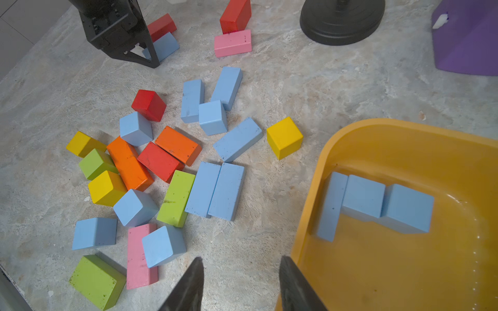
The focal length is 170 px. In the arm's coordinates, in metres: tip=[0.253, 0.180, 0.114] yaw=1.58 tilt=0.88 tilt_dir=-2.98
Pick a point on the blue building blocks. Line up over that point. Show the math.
Blue building blocks: pixel (218, 192)
Where the gripper would land: (260, 253)
Offset right in the picture ≈ -0.046 m
Offset up in the picture ≈ 0.060 m
Picture right, in the arm's axes = (cos(yaw), sin(yaw)) = (cos(1.58), sin(1.58)) = (-0.009, 1.000)
Picture up, in the arm's axes = (-sin(yaw), cos(yaw)) = (-1.000, -0.009)
Move = offset right · picture right + offset up · picture up = -0.046 · (-0.009, 1.000) + 0.060 · (-1.000, -0.009) = (-0.060, -0.047) m
Target = tip + move = (0.253, 0.180) + (-0.060, -0.047) = (0.193, 0.133) m
Length of the move = √((-0.060)² + (-0.047)²) = 0.076 m
Already lined up (within 0.02 m)? 0.076 ≥ 0.02, so no
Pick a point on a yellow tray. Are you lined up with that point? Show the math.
Yellow tray: pixel (403, 156)
Where the gripper would land: (260, 253)
Offset right in the picture ≈ 0.141 m
Offset up in the picture ≈ 0.081 m
Picture right, in the arm's axes = (cos(yaw), sin(yaw)) = (cos(1.58), sin(1.58)) = (-0.009, 1.000)
Picture up, in the arm's axes = (-sin(yaw), cos(yaw)) = (-1.000, -0.009)
Move = offset right · picture right + offset up · picture up = 0.141 · (-0.009, 1.000) + 0.081 · (-1.000, -0.009) = (-0.082, 0.140) m
Target = tip + move = (0.253, 0.180) + (-0.082, 0.140) = (0.171, 0.320) m
Length of the move = √((-0.082)² + 0.140²) = 0.162 m
Lined up (within 0.02 m)? 0.162 ≥ 0.02, so no
